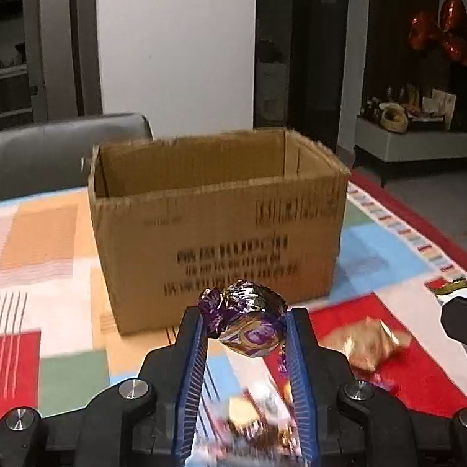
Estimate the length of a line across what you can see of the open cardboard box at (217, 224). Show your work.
Actual span ~ 22.6 cm
Edge pixels: (95, 243), (344, 205)
Apparent span = sqrt((344 - 95)**2 + (243 - 205)**2) = 252 px
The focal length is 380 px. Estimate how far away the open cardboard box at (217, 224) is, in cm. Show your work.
Depth = focal length * actual span / apparent span = 380 * 22.6 / 252 = 34.1 cm
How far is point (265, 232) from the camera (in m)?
0.341
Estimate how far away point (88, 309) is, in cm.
38.9
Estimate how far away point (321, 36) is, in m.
2.850
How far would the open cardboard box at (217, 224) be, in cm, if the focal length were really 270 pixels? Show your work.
Depth = focal length * actual span / apparent span = 270 * 22.6 / 252 = 24.2 cm
